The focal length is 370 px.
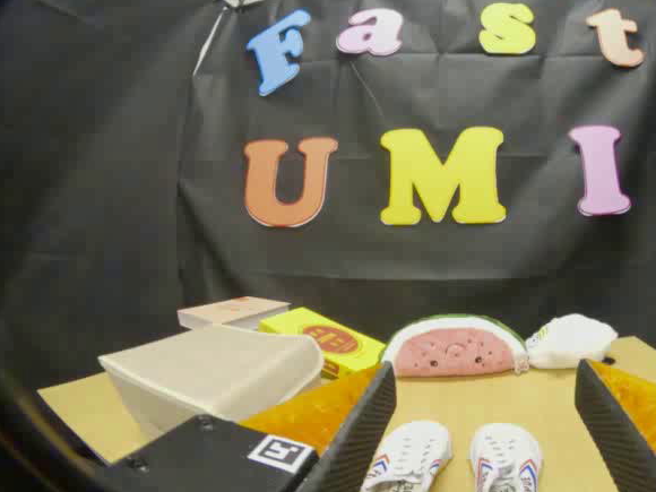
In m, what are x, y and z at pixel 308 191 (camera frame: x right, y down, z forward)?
(-0.067, -0.188, 1.142)

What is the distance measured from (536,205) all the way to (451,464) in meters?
0.83

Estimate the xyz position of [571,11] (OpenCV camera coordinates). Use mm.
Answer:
(760, -977, 818)

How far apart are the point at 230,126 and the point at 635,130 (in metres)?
1.39

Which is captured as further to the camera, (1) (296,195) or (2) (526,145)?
(1) (296,195)

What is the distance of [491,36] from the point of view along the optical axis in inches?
36.77

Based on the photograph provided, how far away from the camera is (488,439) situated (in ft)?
1.22

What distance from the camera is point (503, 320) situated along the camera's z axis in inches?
36.65

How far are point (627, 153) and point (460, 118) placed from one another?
533 millimetres

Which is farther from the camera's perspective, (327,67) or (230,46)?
(230,46)

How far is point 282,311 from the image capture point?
0.98 meters

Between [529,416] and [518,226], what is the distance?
644mm

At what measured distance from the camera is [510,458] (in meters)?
0.31

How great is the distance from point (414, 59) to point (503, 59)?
0.981 ft

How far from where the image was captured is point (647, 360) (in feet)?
1.65

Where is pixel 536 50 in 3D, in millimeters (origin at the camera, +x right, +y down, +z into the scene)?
(616, -744, 879)

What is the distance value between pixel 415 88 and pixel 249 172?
2.087 feet

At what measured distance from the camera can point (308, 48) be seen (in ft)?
3.88

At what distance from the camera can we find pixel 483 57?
3.112 ft

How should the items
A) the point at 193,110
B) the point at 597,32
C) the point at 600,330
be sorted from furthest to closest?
1. the point at 193,110
2. the point at 597,32
3. the point at 600,330

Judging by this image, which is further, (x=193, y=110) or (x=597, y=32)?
(x=193, y=110)

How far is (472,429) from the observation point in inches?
18.09

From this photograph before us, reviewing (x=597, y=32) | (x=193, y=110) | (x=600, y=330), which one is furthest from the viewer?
(x=193, y=110)
